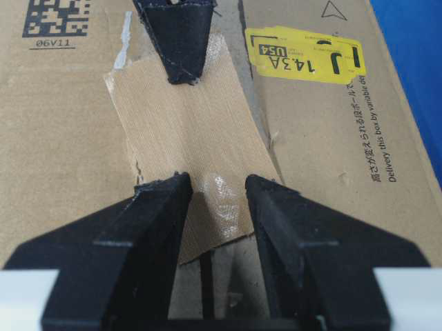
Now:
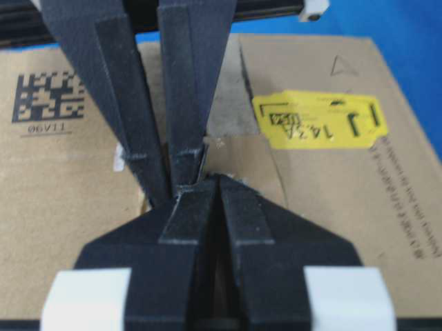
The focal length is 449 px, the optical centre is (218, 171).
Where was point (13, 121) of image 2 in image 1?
[23, 36]
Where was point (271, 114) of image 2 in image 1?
[260, 45]
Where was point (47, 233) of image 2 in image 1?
[47, 131]
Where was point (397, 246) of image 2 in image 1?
[358, 169]
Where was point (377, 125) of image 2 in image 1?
[357, 66]
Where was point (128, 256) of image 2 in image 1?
on the gripper
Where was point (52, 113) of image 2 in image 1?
[59, 30]
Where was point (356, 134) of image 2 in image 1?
[336, 72]
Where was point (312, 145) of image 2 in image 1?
[295, 76]
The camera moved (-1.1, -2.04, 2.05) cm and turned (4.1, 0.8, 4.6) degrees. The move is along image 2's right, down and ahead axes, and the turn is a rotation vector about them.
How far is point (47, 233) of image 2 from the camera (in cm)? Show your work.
Same point in image 1: (47, 131)
Lens distortion: small
Corrected for the turn = (47, 131) rotated by (-4.1, -0.8, -4.6) degrees = (39, 177)
Parallax in y = 177 - 233 = -56 px
Pixels from centre = 177 - 171 = 6 px
Depth = (focal length * move down - pixels from centre * move ahead) / parallax = (449 * (-2.04) - 6 * 2.05) / (-56) = (-915.96 - 12.3) / (-56) = -928.26 / (-56) = 16.6 cm
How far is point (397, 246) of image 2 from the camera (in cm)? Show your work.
Same point in image 1: (358, 169)
Lens distortion: small
Corrected for the turn = (358, 169) rotated by (-4.1, -0.8, -4.6) degrees = (352, 190)
Parallax in y = 190 - 246 = -56 px
Pixels from centre = 190 - 171 = 19 px
Depth = (focal length * move down - pixels from centre * move ahead) / parallax = (449 * (-2.04) - 19 * 2.05) / (-56) = (-915.96 - 38.95) / (-56) = -954.91 / (-56) = 17.1 cm
